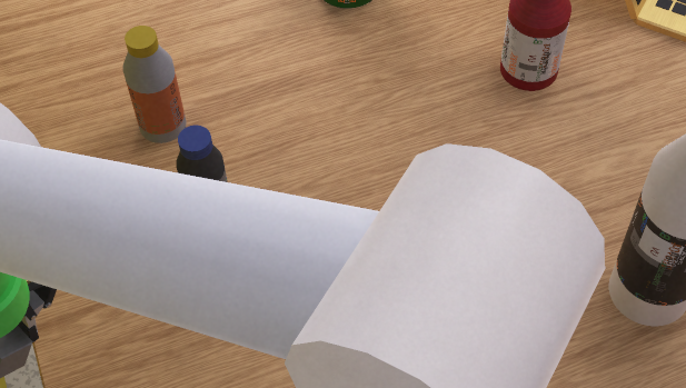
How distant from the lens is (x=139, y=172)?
541 mm

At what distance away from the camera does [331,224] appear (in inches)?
17.89

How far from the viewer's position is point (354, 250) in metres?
0.44

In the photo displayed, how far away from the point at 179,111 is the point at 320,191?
168mm

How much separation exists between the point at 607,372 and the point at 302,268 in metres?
0.60

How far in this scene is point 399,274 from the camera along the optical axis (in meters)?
0.40

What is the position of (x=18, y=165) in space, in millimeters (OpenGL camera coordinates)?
(-173, 15, -580)

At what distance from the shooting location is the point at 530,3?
1073 millimetres

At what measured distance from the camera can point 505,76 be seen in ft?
3.81

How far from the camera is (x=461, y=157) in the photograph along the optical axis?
1.434 feet

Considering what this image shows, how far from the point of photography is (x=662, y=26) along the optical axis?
1.19 meters

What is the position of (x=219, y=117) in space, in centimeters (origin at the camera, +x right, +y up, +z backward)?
(-13.0, 8.1, -114.5)

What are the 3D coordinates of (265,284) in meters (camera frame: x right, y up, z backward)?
(-0.033, -0.038, -0.456)

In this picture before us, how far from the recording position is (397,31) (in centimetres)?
121.0
